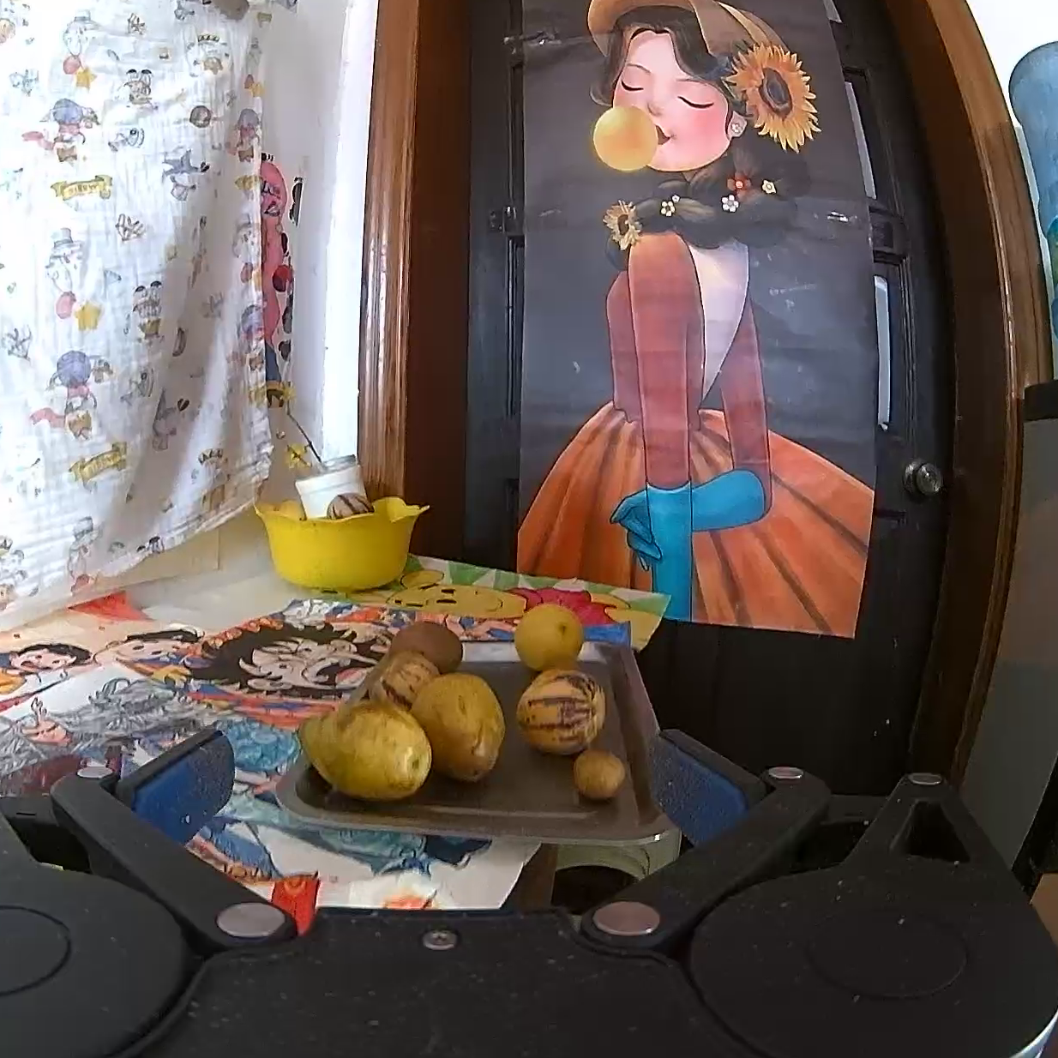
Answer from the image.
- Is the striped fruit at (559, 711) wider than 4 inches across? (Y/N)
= N.
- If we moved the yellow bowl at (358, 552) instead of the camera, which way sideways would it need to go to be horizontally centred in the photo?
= right
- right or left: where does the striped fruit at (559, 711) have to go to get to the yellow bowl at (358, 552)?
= left
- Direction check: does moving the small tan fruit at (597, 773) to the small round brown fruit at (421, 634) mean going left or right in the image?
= left
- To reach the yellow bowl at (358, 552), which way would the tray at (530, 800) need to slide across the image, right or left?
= left
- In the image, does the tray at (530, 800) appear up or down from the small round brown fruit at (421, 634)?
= down
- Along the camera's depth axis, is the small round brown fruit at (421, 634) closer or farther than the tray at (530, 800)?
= farther
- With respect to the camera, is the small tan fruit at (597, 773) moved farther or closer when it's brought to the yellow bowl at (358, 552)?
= farther
